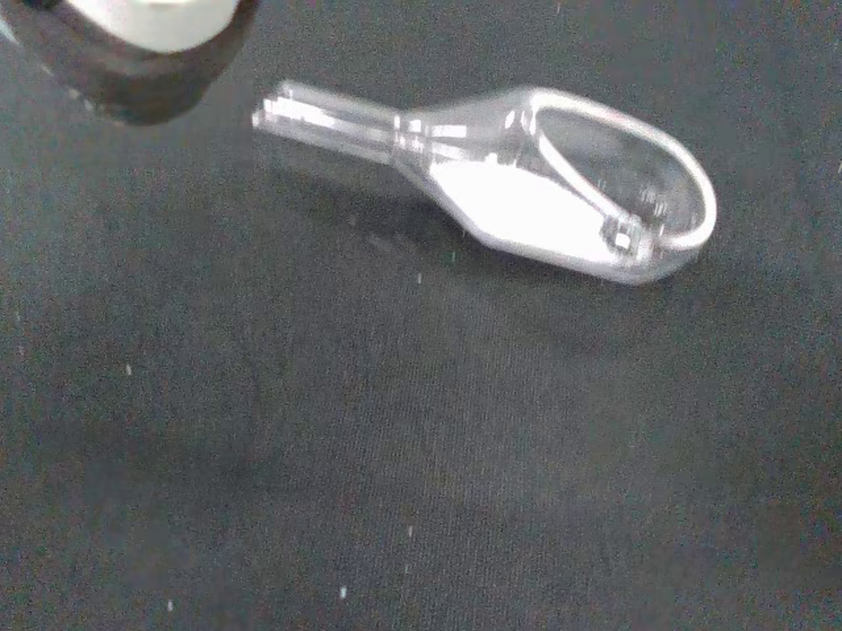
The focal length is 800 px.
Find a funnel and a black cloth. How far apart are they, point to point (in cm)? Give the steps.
Funnel: pixel (559, 180), depth: about 17.7 cm
Black cloth: pixel (287, 400), depth: about 15.9 cm
Gap in the image plane: about 7.4 cm
Depth gap = 17.7 - 15.9 = 1.8 cm
Distance = sqrt(gap in the image plane^2 + depth gap^2) = sqrt(7.4^2 + 1.8^2) = 7.6 cm
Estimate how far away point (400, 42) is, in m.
0.232
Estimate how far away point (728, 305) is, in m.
0.184
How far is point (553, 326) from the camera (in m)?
0.176
